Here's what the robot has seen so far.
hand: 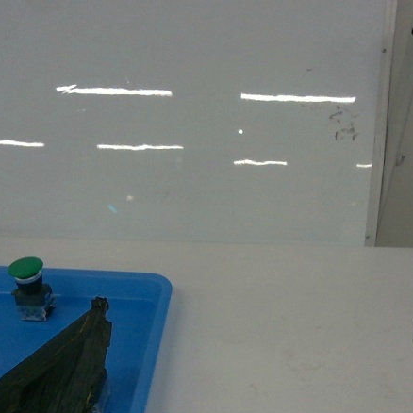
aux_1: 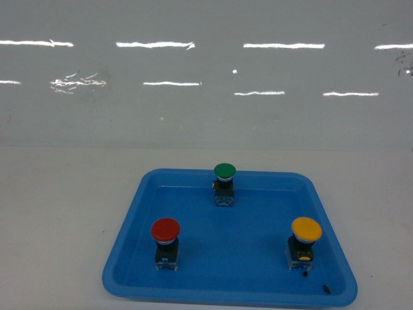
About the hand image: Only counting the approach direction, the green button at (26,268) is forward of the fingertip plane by 0.278 m.
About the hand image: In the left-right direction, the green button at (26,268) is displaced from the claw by 0.248 m to the left.
